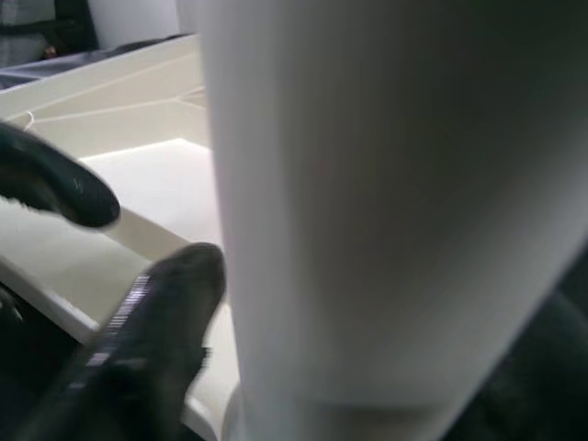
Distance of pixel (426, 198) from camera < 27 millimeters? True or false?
False

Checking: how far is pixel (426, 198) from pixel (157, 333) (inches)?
1.9 inches

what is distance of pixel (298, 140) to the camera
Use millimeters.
59 millimeters

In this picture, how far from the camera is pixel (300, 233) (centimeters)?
6.5 centimeters

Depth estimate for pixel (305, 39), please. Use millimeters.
61 millimeters

